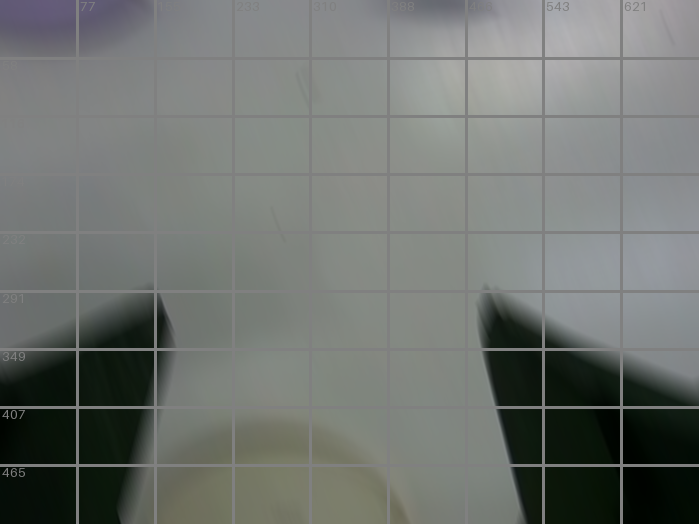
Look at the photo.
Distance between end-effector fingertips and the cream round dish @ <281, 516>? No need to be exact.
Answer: Looks like 31 cm.
